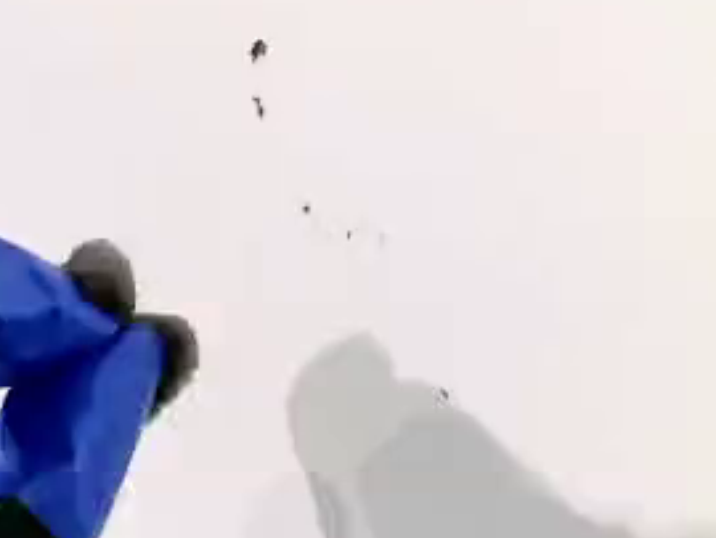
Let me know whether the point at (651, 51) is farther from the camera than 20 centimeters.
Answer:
no
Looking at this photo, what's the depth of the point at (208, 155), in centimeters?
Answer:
It's about 19.0 centimeters away.
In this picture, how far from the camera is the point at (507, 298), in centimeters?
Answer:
The camera is 13.6 centimeters from the point at (507, 298).
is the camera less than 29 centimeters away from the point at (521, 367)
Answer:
yes
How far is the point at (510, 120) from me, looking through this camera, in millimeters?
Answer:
The camera is 139 millimeters from the point at (510, 120).
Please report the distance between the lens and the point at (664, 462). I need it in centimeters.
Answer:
The point at (664, 462) sits about 11.9 centimeters away.
